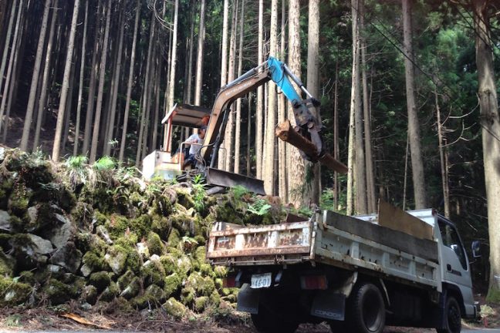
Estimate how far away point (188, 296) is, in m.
7.770
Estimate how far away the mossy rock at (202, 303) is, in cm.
785.9
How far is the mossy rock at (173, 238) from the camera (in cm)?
844.5
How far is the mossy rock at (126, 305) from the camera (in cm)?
674.2
